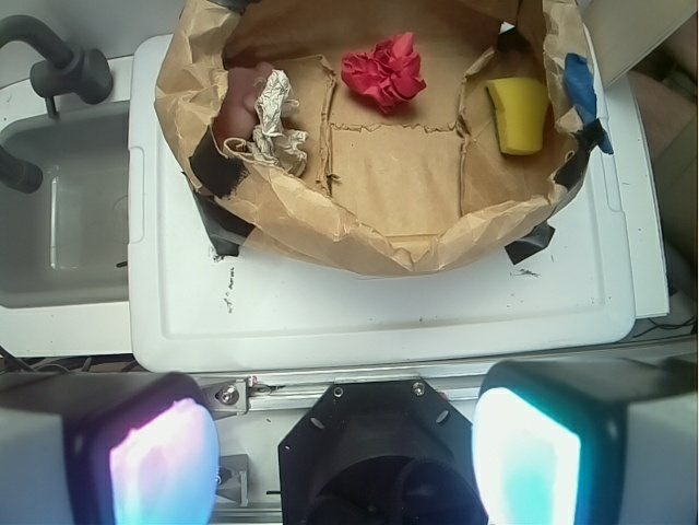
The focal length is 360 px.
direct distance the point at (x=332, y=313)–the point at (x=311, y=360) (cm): 4.0
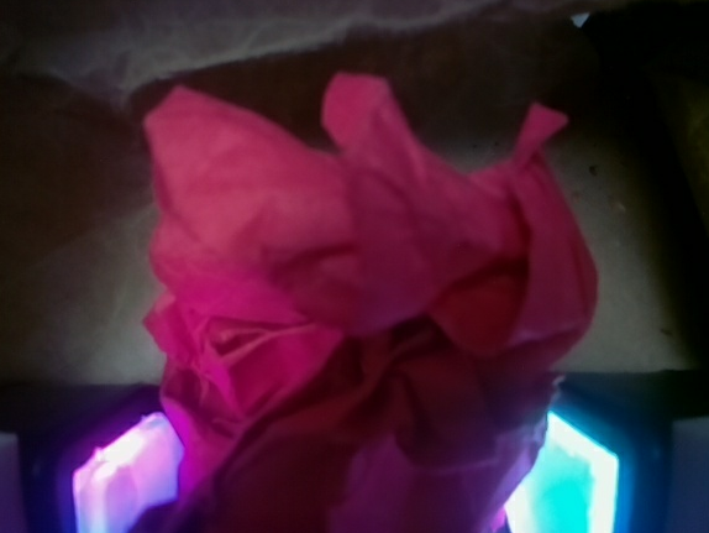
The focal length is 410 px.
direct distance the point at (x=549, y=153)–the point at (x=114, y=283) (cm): 8.5
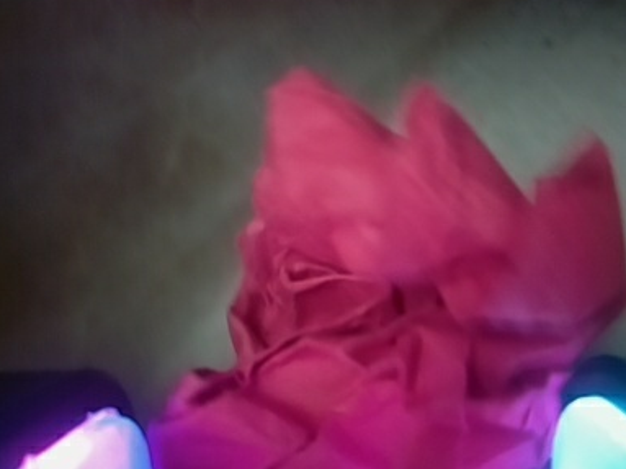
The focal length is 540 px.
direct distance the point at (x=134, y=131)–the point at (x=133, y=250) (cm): 2.2
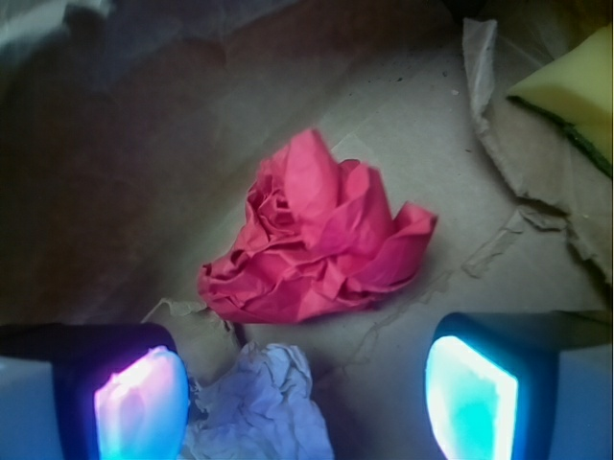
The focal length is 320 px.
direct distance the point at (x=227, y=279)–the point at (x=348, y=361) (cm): 5.2
